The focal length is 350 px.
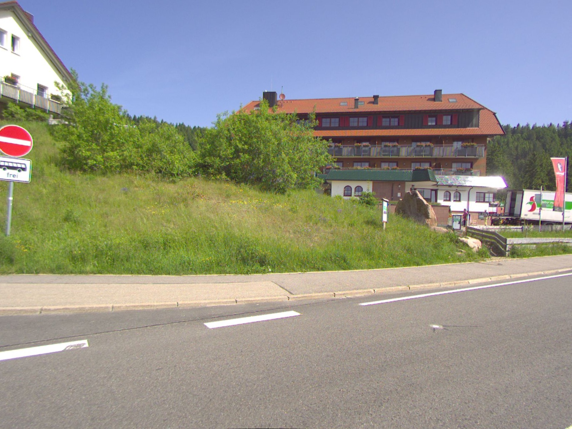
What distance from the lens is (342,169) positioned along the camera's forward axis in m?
42.4

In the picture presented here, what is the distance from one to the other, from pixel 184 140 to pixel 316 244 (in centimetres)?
1128

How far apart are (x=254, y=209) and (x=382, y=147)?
4243 centimetres

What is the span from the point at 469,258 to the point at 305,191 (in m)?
9.36

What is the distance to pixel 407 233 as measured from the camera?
14409 millimetres

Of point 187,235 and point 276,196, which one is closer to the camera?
point 187,235

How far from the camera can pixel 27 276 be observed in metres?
6.81

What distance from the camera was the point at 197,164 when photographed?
65.4 feet

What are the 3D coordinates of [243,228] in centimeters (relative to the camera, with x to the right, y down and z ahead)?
(-132, 41, 1078)

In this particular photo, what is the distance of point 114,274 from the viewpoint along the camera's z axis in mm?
7322

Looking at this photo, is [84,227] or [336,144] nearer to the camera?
[84,227]

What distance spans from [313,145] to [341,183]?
922 inches

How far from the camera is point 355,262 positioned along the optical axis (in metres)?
10.0

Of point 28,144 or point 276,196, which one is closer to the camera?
point 28,144

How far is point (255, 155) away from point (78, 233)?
1110 centimetres

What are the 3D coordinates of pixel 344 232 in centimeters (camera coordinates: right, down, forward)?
(223, 67, 1357)

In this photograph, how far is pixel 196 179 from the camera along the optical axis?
1806cm

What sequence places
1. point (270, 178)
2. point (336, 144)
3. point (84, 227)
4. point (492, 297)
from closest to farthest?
1. point (492, 297)
2. point (84, 227)
3. point (270, 178)
4. point (336, 144)

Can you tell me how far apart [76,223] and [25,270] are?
365 centimetres

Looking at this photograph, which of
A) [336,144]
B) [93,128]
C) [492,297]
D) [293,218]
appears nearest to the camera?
[492,297]

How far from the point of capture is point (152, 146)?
56.3ft

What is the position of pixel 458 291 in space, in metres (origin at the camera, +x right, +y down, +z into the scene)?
(3.62, 1.55, 7.58)

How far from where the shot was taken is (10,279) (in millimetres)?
6424
